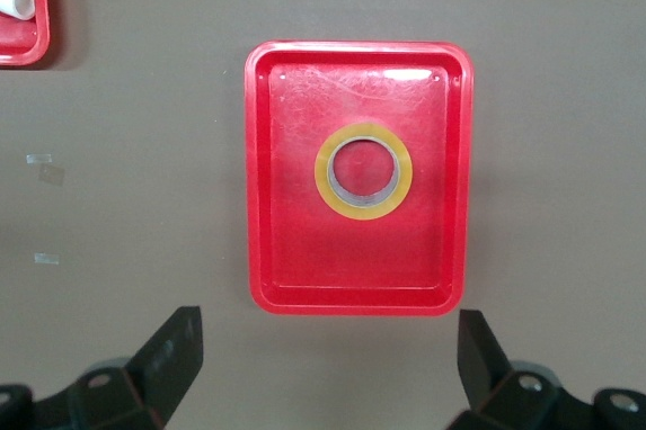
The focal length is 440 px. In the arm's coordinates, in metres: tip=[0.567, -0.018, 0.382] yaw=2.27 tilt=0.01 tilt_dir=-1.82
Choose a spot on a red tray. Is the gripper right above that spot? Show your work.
Red tray: pixel (356, 230)
Going straight down, the gripper lands at: (354, 177)
Gap right in the picture ≈ 0.002 m
Gap up in the picture ≈ -0.068 m
Picture right, in the arm's axes = (cos(yaw), sin(yaw)) = (cos(2.27), sin(2.27)) = (-0.644, 0.765)
Picture up, in the arm's axes = (-sin(yaw), cos(yaw)) = (-0.765, -0.644)
Move = gap right · picture right + gap up · picture up = 0.002 · (-0.644, 0.765) + (-0.068) · (-0.765, -0.644) = (0.051, 0.045) m
Goal = tip + move = (0.567, -0.018) + (0.051, 0.045) = (0.618, 0.027) m
Length of the move = √(0.051² + 0.045²) = 0.068 m
Lined up (within 0.02 m)? 0.068 ≥ 0.02, so no
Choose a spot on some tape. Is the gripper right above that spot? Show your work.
Tape: pixel (356, 207)
Going straight down, the gripper lands at: (354, 177)
Gap right in the picture ≈ 0.003 m
Gap up in the picture ≈ -0.027 m
Picture right, in the arm's axes = (cos(yaw), sin(yaw)) = (cos(2.27), sin(2.27)) = (-0.644, 0.765)
Picture up, in the arm's axes = (-sin(yaw), cos(yaw)) = (-0.765, -0.644)
Move = gap right · picture right + gap up · picture up = 0.003 · (-0.644, 0.765) + (-0.027) · (-0.765, -0.644) = (0.019, 0.020) m
Goal = tip + move = (0.567, -0.018) + (0.019, 0.020) = (0.586, 0.002) m
Length of the move = √(0.019² + 0.020²) = 0.028 m
Lined up (within 0.02 m)? 0.028 ≥ 0.02, so no
